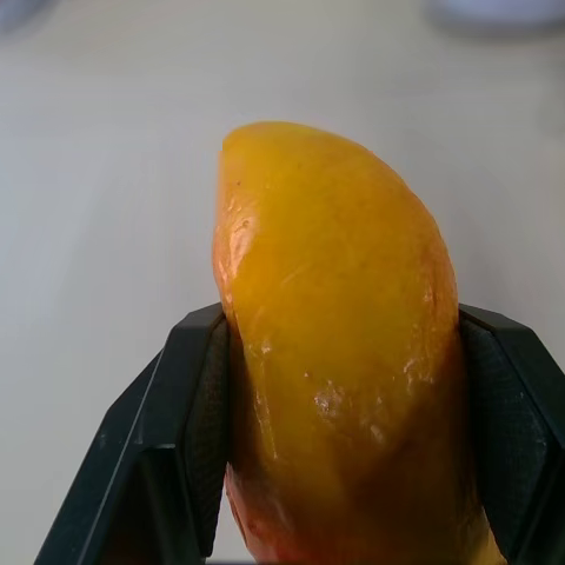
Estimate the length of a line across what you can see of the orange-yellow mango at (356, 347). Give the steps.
Actual size ≈ 4.0 cm
Edges: (233, 368), (457, 330)
Apparent size = √((457 - 233)² + (368 - 330)²) = 227 px
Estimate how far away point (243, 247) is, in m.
0.083
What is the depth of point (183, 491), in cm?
6.0
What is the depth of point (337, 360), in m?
0.071
